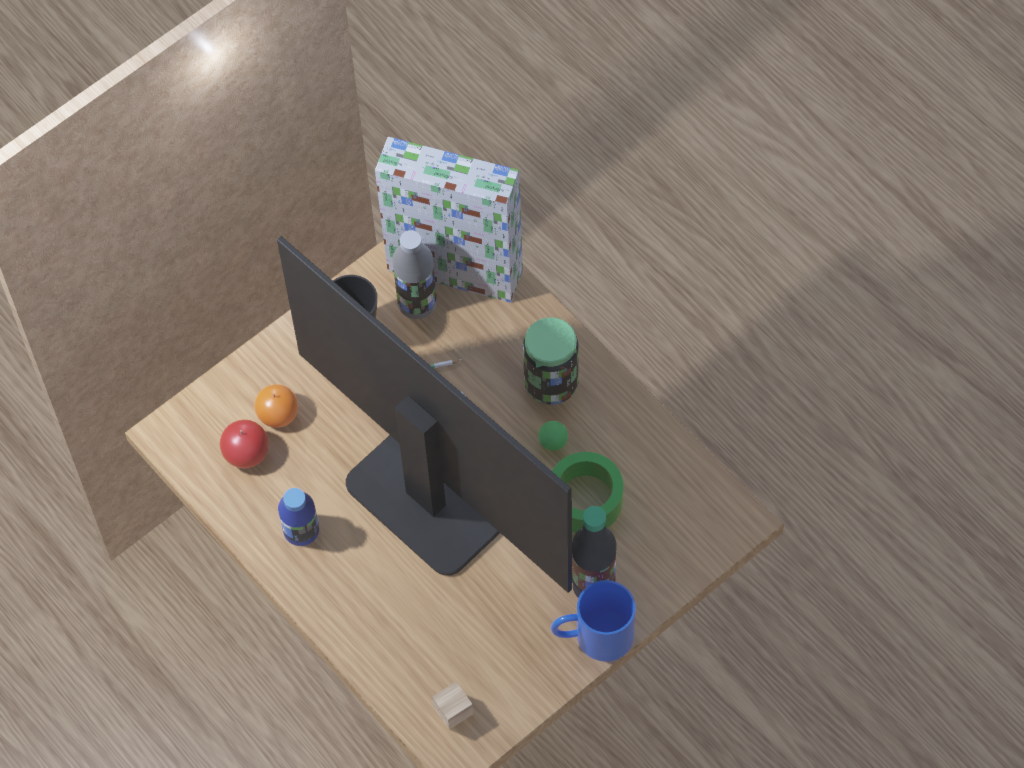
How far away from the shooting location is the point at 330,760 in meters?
4.672

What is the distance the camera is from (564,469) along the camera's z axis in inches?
153.74

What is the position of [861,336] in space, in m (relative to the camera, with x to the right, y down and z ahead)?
(0.630, -0.086, 5.015)

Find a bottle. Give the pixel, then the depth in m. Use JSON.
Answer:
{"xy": [414, 277], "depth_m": 3.962}

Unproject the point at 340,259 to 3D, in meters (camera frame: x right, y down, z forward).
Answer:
(-0.286, -0.207, 4.633)

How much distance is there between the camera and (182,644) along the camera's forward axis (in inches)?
187.90

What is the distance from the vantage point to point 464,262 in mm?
4016

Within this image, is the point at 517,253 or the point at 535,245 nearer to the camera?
the point at 517,253

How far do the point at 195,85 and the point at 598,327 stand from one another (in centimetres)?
129.7

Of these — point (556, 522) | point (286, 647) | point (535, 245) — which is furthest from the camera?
point (535, 245)

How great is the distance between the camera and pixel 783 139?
5207 mm

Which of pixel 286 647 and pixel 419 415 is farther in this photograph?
pixel 286 647

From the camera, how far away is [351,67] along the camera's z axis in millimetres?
4203

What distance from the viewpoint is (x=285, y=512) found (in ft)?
12.604

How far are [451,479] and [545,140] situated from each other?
1.520 meters

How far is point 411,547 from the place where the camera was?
3899 millimetres

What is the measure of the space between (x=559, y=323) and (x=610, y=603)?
0.402 m

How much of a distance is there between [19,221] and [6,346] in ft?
3.967
